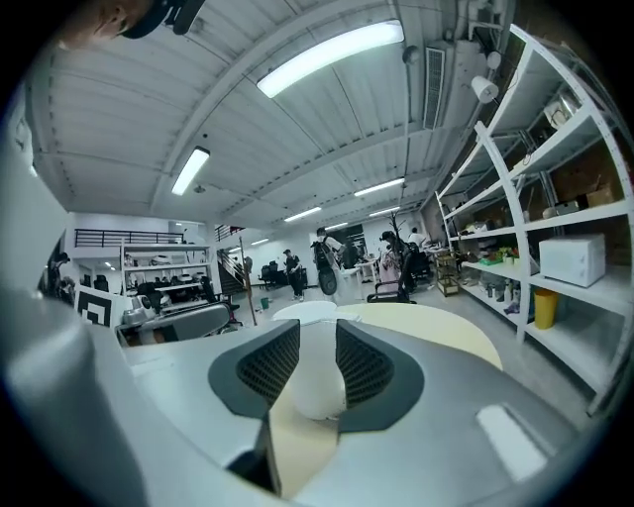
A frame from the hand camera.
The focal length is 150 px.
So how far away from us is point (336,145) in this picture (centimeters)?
221.4 centimeters.
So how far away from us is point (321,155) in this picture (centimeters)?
244.5 centimeters.
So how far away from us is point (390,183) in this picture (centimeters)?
303.2 centimeters.
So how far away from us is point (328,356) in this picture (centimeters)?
24.0 centimeters.
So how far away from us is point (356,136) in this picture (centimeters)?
204.1 centimeters.
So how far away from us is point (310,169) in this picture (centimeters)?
256.8 centimeters.
